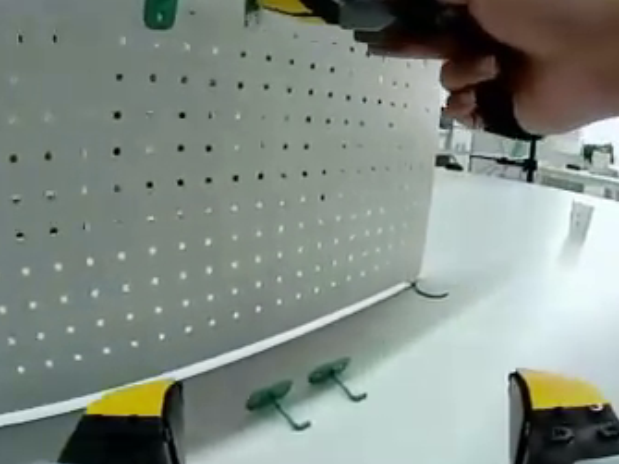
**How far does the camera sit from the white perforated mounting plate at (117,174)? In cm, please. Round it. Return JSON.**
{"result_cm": 26}

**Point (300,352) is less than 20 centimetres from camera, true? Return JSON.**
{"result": false}

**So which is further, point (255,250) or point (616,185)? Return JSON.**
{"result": "point (616,185)"}

